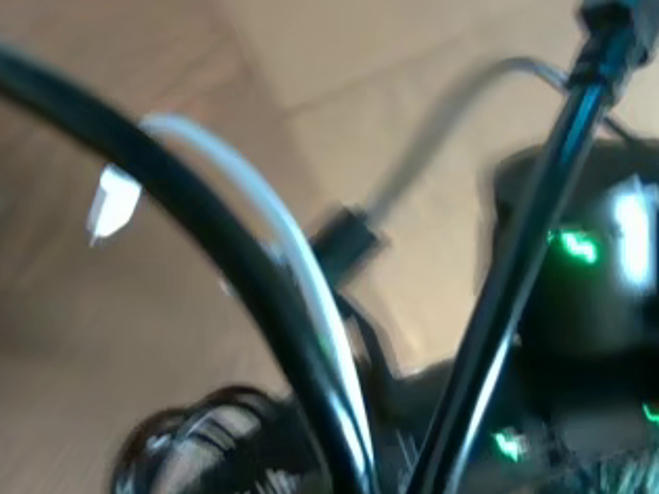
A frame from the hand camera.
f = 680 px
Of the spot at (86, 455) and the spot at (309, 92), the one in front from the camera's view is the spot at (86, 455).
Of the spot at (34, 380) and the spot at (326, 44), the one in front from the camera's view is the spot at (34, 380).
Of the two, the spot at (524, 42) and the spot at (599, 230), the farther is the spot at (524, 42).
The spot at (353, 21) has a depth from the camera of 77.3 cm.
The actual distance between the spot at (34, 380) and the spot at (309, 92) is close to 53.6 cm.
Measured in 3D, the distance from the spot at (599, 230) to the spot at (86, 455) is 30.7 cm.
